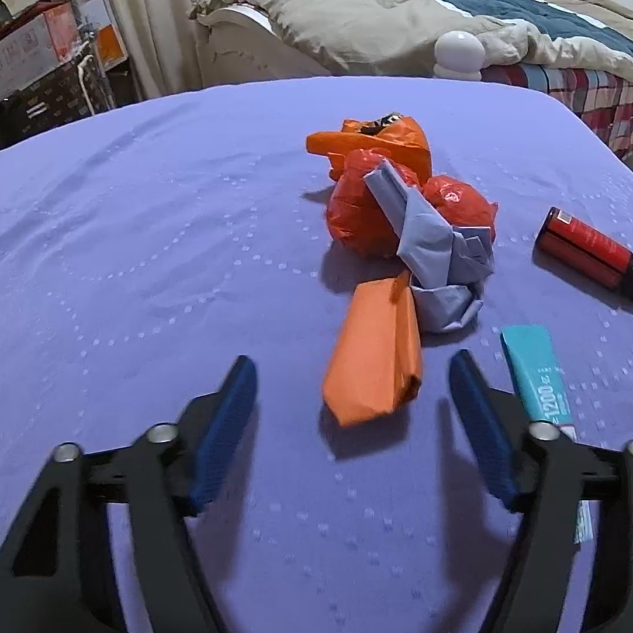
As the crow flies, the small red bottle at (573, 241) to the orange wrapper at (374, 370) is 12.1 cm.
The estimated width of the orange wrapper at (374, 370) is 3.0 cm.
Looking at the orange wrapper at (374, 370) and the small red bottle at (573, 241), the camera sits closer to the orange wrapper.
